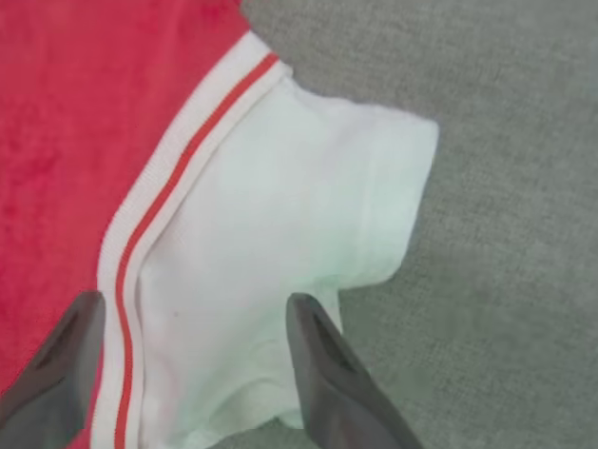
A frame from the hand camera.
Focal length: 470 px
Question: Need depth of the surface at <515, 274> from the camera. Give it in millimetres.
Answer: 150 millimetres

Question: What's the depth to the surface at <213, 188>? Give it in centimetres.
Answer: 14.7 centimetres

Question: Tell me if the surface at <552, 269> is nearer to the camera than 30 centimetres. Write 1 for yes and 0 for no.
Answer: 1

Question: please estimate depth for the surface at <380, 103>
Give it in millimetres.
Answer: 150 millimetres

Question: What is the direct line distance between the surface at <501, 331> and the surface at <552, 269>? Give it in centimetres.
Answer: 2.2 centimetres

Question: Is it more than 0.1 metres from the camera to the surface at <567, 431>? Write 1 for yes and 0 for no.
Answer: 1

